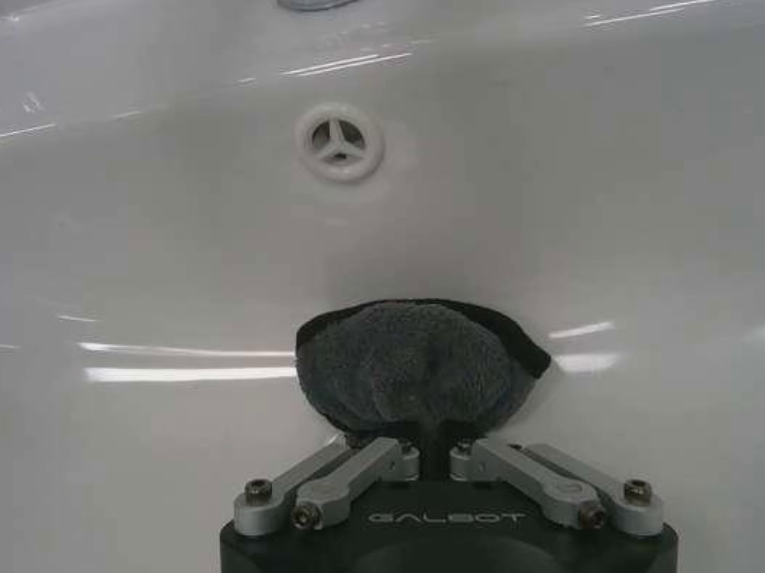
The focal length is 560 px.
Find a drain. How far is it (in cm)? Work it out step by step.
Position in the image: (340, 145)
Edge pixels: (297, 142), (382, 142)
Apparent size = 382 - 297 = 85 px
Real size ≈ 2.7 cm
Distance from the camera = focal length × real size / apparent size = 560 × 2.7 / 85 = 17.8 cm
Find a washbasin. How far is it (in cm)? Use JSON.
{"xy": [616, 139], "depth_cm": 17.0}
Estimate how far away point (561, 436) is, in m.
0.201
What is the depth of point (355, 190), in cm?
18.8
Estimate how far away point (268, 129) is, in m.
0.179
